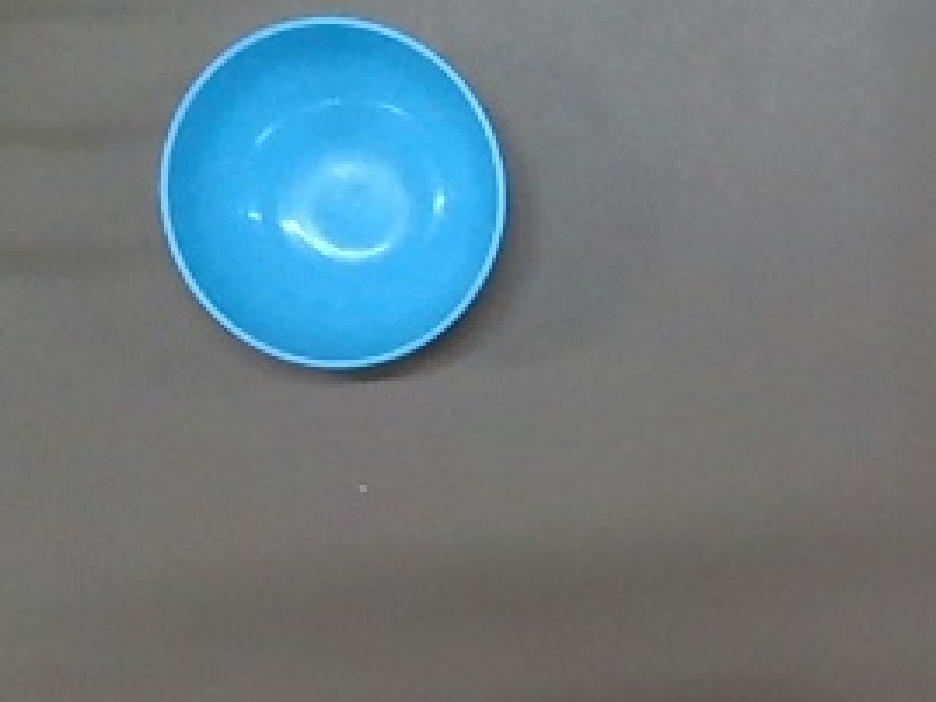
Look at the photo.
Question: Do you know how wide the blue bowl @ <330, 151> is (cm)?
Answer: 13.4

